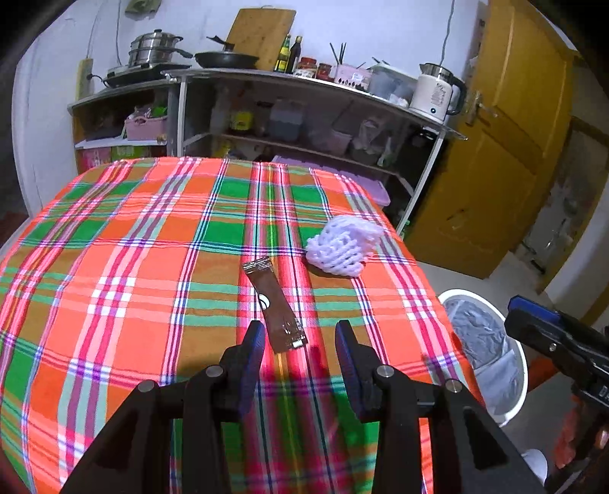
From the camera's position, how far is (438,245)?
1133 mm

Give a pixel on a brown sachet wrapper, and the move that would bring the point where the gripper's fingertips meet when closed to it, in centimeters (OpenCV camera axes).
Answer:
[275,304], offset (-2.1, -0.3, 5.4)

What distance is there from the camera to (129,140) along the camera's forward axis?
705 mm

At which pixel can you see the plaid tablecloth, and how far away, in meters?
[133,266], 0.178 meters

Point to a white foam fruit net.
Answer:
(343,245)

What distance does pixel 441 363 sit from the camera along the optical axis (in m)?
0.18

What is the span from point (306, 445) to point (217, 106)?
1235mm

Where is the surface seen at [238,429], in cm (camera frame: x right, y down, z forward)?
(-3.9, 10.2, 11.5)

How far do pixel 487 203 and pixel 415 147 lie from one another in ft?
1.62

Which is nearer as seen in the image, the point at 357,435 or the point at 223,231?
the point at 357,435

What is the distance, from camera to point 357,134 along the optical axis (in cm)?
100.3

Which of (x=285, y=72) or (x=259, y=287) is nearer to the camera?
(x=259, y=287)

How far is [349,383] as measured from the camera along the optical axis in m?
0.09

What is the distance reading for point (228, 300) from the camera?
0.18 meters

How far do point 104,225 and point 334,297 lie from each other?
0.28m

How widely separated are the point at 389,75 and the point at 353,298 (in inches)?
40.91

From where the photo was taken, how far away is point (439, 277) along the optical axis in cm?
117.2

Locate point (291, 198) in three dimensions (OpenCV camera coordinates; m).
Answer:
(-0.015, -0.099, 0.334)

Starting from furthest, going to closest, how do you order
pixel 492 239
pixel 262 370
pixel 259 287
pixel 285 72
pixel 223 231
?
pixel 492 239, pixel 285 72, pixel 223 231, pixel 259 287, pixel 262 370

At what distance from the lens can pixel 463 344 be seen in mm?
383
